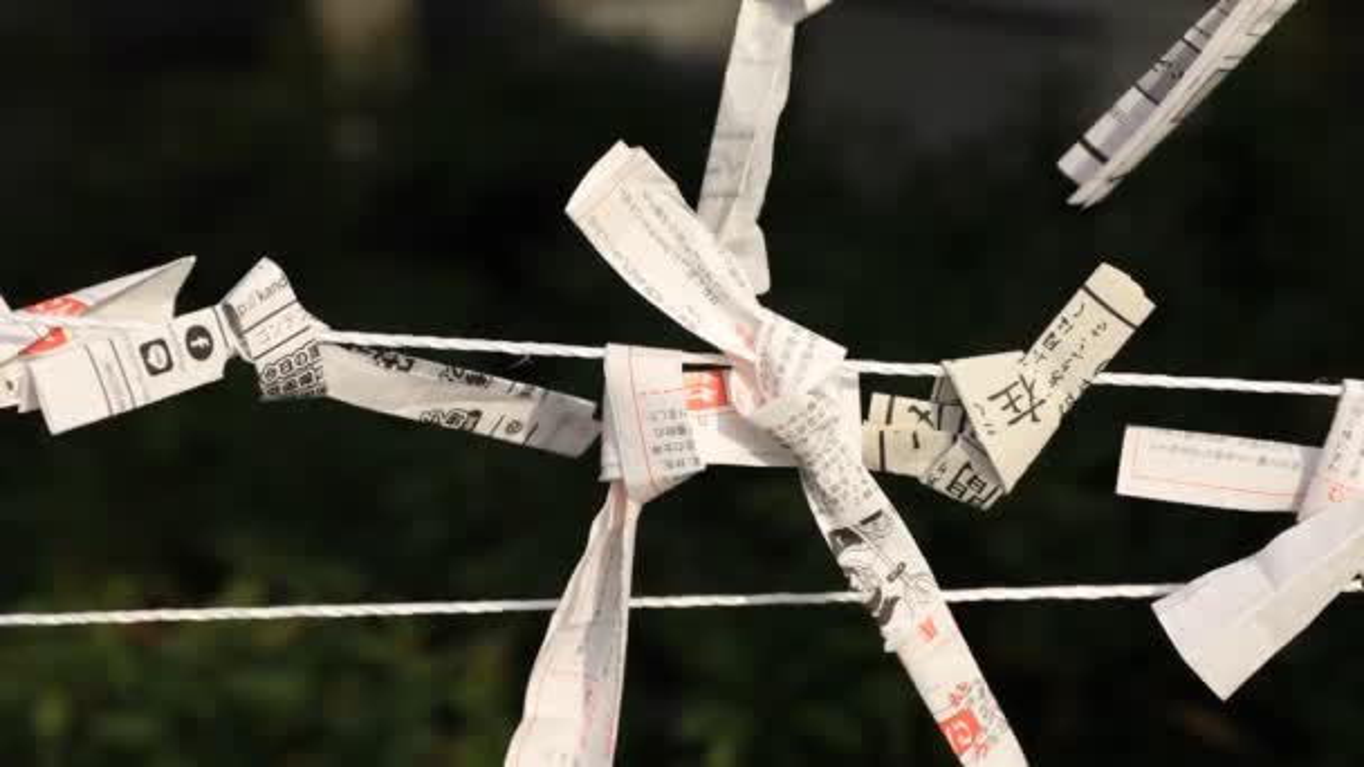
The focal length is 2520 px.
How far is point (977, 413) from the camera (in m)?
0.55
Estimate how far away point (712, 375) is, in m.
0.56
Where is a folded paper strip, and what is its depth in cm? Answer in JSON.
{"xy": [1003, 400], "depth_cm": 55.4}
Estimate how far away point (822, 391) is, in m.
0.55
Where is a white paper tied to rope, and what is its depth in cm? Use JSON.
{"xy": [395, 377], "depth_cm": 56.9}
